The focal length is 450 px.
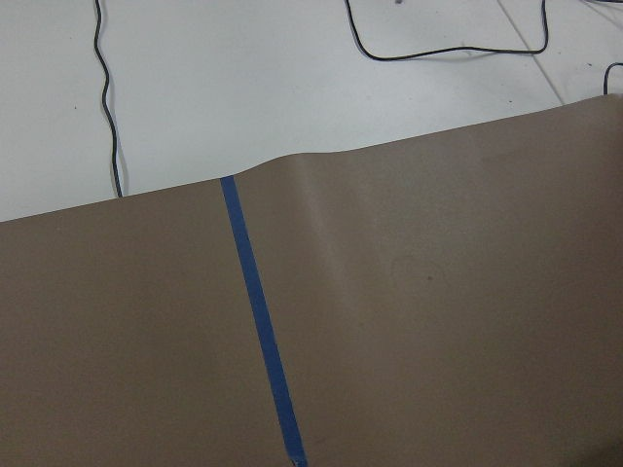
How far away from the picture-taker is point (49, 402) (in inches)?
10.76

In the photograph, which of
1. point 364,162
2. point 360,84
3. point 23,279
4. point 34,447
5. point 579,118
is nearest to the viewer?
point 34,447

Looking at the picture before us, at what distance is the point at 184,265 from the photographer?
314 millimetres

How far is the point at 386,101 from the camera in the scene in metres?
0.524

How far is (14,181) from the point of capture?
0.453 meters

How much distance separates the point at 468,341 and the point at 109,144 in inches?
15.76

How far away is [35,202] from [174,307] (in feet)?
0.800

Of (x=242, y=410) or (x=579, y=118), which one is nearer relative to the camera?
(x=242, y=410)

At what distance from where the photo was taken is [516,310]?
315 mm

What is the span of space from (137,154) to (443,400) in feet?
1.238

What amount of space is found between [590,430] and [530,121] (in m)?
0.244

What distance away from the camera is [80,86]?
0.507 m

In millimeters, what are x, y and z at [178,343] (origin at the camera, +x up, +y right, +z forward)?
(-70, -86, 292)

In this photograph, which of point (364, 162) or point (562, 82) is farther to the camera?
point (562, 82)

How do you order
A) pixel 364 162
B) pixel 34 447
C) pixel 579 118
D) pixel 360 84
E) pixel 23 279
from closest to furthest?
pixel 34 447, pixel 23 279, pixel 364 162, pixel 579 118, pixel 360 84

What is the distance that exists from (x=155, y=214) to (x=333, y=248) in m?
0.131

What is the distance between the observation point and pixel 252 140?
1.610ft

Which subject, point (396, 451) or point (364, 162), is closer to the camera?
point (396, 451)

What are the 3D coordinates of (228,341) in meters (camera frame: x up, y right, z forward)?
(-0.068, -0.055, 0.295)

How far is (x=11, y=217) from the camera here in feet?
1.432

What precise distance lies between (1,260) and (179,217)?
0.121 meters

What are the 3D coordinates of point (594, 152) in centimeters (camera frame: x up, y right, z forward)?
(7.0, 23.6, 37.7)

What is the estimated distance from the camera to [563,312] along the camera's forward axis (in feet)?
1.039
